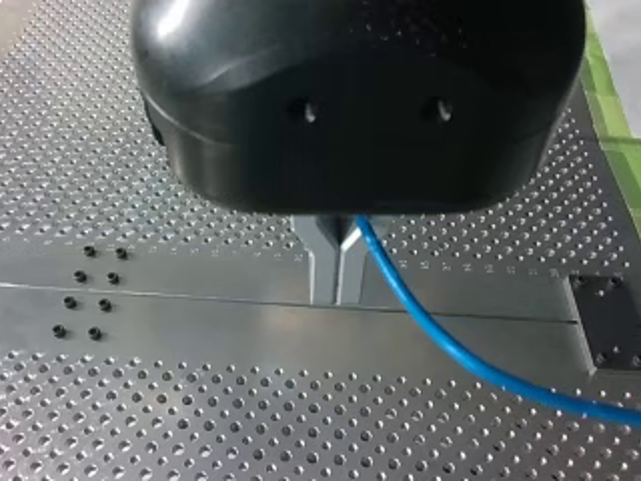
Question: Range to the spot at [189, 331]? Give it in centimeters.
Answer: 51.5 centimeters.

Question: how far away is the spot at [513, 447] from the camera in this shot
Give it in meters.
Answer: 0.464 meters.

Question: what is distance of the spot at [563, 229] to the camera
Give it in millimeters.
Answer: 621 millimeters.

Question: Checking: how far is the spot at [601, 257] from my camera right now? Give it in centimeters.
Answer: 59.8 centimeters.

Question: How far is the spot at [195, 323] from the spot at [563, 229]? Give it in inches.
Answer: 14.7 inches.

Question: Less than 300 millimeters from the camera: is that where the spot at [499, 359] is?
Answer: No.

